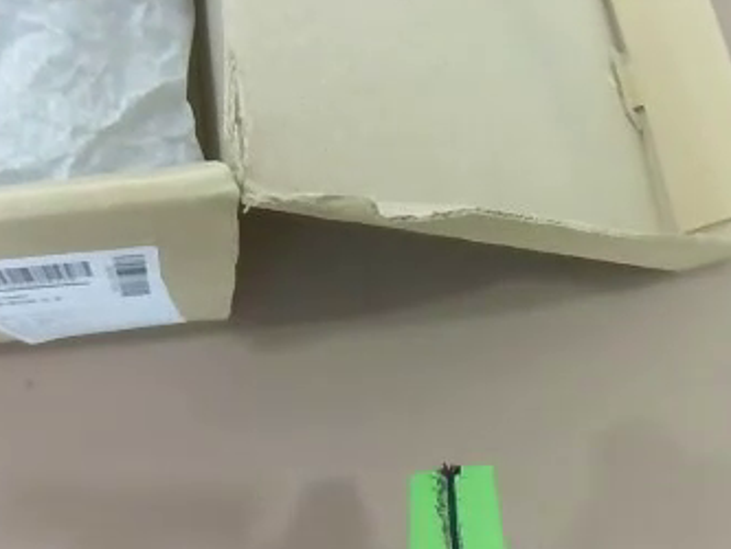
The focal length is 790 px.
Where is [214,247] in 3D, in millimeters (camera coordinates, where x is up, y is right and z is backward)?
(6, -34, -176)

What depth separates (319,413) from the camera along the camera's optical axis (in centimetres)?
25.8

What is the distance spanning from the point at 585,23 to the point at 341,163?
0.591 ft

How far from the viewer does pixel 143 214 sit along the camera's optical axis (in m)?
0.153

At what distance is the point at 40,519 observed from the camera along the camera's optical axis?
230 millimetres

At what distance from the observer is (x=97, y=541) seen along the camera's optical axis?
23.2 cm

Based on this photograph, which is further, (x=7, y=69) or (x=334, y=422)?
(x=334, y=422)

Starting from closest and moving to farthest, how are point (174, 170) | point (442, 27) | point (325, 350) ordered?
point (174, 170), point (442, 27), point (325, 350)

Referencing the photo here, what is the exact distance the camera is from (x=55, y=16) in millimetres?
190

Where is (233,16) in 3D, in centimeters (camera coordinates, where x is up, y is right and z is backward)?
(5.5, -2.8, -16.2)

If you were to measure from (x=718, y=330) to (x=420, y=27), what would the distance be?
0.586 feet

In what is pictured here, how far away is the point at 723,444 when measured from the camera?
0.283 m

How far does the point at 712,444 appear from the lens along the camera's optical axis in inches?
11.12

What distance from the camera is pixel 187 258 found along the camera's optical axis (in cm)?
17.9

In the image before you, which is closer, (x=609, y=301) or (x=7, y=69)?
(x=7, y=69)

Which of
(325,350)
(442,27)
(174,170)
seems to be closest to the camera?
(174,170)

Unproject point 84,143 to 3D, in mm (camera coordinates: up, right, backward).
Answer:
(32, -69, -184)

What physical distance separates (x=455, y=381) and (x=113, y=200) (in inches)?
6.08

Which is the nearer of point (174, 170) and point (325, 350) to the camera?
point (174, 170)

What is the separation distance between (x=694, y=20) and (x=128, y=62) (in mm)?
226

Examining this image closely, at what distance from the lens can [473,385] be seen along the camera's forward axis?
27.1 centimetres

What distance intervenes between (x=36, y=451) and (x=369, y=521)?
4.37 inches

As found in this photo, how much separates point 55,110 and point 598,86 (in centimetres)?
20.2
